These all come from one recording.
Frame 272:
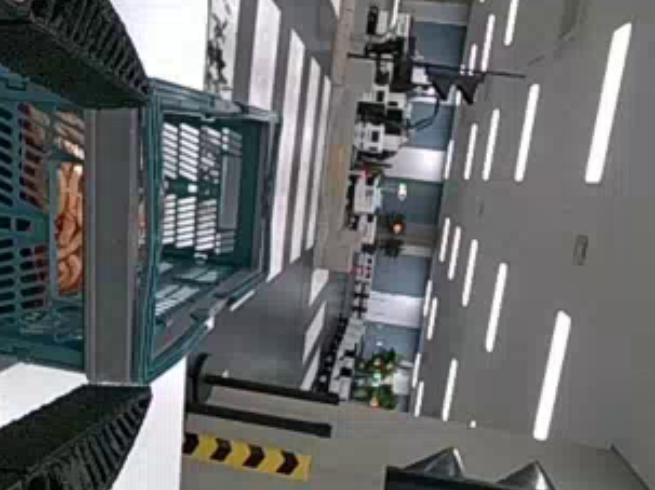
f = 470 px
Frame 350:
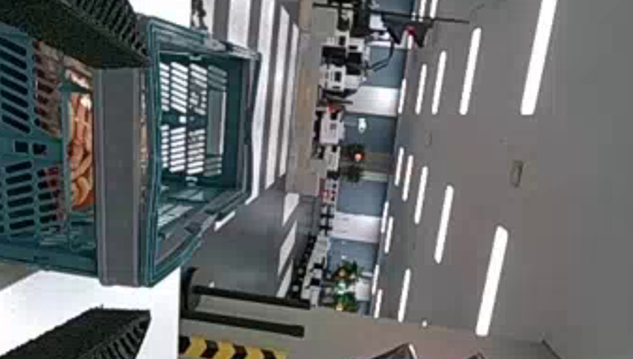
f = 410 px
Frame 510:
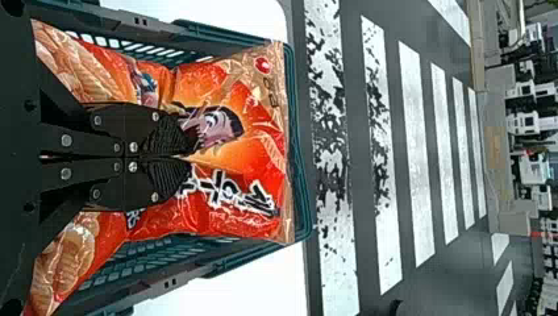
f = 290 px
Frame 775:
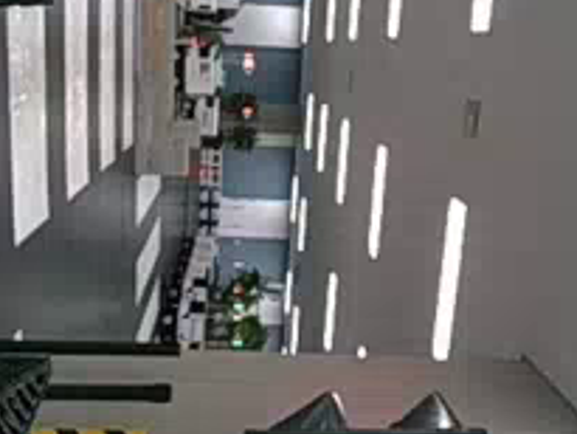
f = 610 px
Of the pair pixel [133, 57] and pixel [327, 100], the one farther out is pixel [327, 100].
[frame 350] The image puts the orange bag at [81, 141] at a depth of 0.37 meters.
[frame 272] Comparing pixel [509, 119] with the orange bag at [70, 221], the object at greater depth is pixel [509, 119].
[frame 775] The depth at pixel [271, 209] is 12.60 meters.
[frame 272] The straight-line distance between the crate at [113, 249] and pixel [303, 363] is 7.26 meters.
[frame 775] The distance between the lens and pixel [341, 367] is 3.13 meters.
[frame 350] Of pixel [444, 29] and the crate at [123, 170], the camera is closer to the crate at [123, 170].
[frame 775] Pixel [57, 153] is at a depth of 3.70 meters.
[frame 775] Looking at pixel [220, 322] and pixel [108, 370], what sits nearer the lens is pixel [108, 370].
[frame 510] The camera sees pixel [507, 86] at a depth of 5.09 meters.
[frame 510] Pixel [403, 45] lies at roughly 2.90 meters from the camera.
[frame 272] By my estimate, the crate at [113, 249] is 0.28 meters from the camera.
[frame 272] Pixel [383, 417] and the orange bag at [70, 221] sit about 3.06 meters from each other.
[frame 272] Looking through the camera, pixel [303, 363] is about 7.30 meters away.
